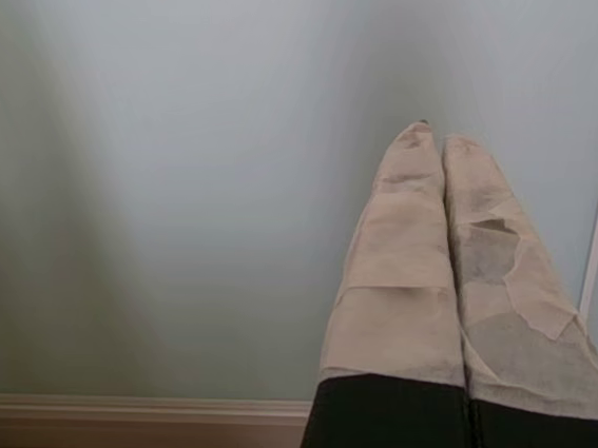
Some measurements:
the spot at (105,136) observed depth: 0.70 metres
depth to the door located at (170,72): 0.66 metres
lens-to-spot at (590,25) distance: 0.60 metres
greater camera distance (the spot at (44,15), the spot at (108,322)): the spot at (108,322)
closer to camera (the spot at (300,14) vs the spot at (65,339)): the spot at (300,14)
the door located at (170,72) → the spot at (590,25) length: 0.40 metres
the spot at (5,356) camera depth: 0.92 metres
